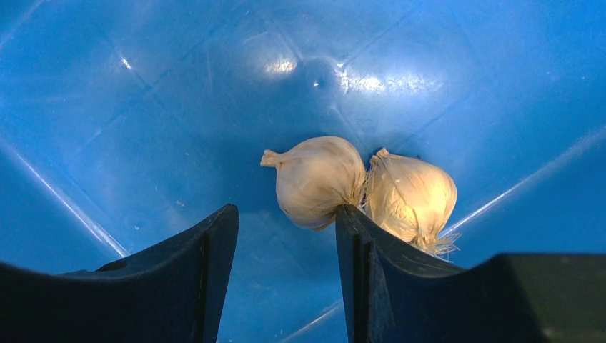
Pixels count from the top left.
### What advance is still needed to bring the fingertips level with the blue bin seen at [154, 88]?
2.4in

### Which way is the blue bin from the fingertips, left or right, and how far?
left by 2.8in

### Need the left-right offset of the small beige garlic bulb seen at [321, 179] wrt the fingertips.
right by 0.6in

